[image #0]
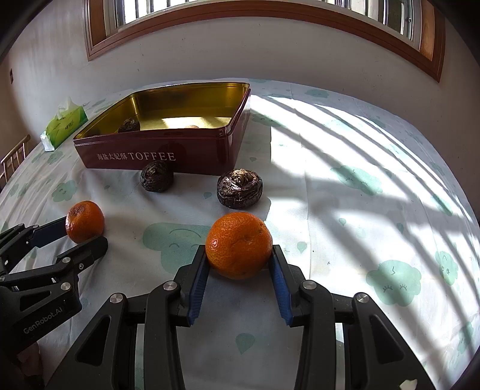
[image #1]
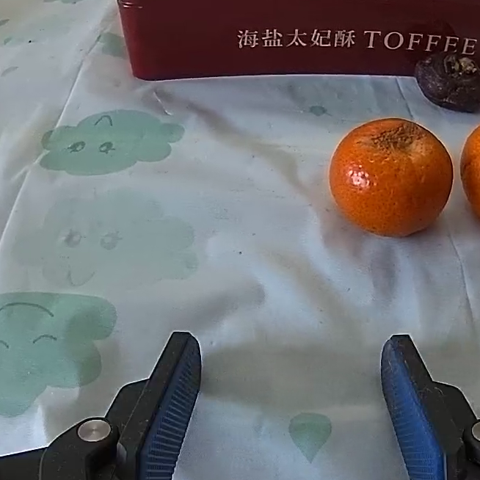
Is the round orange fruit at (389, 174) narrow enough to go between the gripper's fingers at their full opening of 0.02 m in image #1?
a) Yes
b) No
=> b) No
